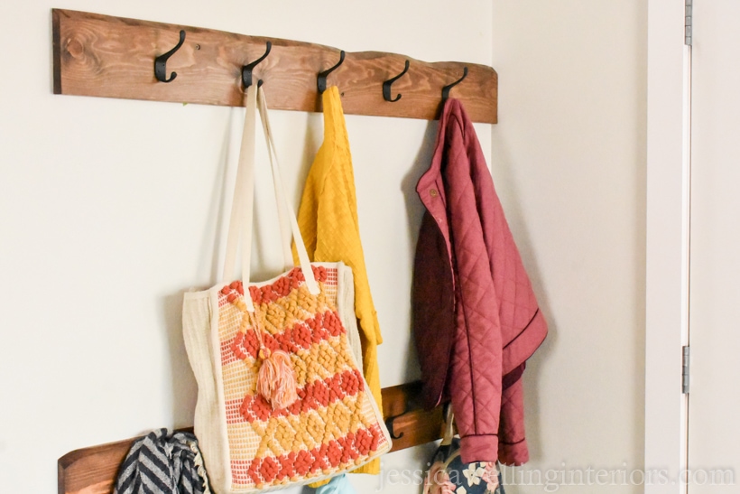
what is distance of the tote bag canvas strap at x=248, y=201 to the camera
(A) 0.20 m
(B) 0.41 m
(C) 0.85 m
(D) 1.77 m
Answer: (D) 1.77 m
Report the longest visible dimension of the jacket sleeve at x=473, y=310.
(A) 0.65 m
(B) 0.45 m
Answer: (A) 0.65 m
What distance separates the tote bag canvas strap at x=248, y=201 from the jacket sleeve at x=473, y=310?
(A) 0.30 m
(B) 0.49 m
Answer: (B) 0.49 m
